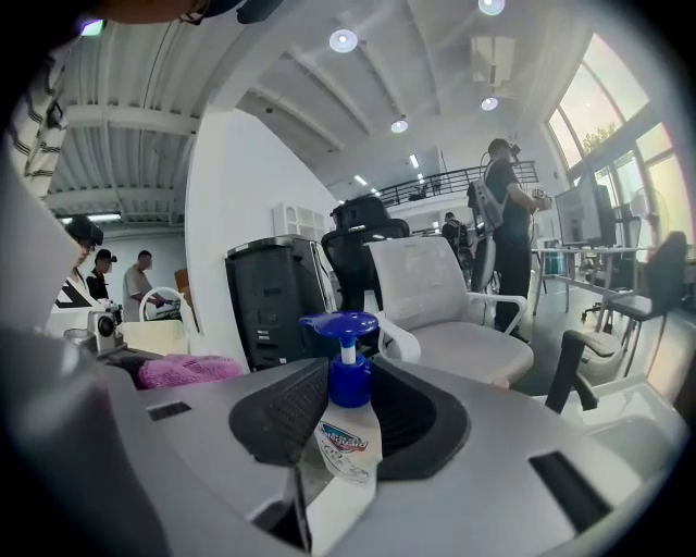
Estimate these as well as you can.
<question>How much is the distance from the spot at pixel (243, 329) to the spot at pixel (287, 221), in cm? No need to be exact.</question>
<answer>173 cm</answer>
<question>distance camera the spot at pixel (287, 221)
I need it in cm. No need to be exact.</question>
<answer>229 cm</answer>
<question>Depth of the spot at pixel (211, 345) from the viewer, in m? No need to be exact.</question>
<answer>0.85 m</answer>
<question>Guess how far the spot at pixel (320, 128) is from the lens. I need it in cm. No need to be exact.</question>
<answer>439 cm</answer>
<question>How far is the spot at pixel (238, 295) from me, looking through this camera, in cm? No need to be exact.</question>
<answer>105 cm</answer>
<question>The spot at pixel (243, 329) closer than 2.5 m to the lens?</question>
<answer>yes</answer>
